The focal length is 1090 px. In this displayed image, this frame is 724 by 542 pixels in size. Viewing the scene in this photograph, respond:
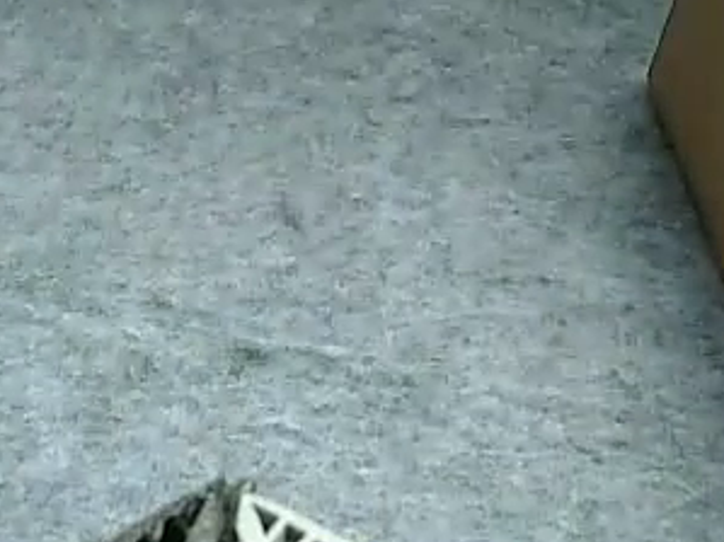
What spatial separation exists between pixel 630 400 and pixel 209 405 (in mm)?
85

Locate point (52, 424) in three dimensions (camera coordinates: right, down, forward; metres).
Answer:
(-0.061, 0.030, 0.210)

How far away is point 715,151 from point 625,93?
41mm

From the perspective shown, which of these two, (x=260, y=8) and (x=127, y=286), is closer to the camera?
(x=127, y=286)

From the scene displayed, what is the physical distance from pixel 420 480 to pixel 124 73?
133 millimetres

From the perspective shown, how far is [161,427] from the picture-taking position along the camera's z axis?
0.211 meters

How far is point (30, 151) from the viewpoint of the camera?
0.256 m

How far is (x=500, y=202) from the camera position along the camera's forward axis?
0.256 meters

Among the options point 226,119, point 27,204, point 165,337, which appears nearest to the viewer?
point 165,337

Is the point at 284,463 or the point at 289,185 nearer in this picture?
the point at 284,463

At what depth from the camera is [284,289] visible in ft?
0.771

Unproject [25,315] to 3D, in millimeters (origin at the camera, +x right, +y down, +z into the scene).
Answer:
(-71, 9, 226)

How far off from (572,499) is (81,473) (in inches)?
3.69

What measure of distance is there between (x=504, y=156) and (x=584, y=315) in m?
0.049

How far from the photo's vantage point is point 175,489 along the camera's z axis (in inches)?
7.96

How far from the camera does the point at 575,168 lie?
26.5 centimetres

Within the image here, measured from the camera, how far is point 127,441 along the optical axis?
20.8cm

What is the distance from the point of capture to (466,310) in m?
0.235

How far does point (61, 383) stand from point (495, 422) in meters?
0.087

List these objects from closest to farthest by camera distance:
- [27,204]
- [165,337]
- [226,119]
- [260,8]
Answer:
[165,337] → [27,204] → [226,119] → [260,8]

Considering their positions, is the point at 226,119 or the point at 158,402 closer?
the point at 158,402

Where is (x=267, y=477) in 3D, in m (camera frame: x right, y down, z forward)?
(-0.018, 0.039, 0.205)

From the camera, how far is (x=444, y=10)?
30.0cm
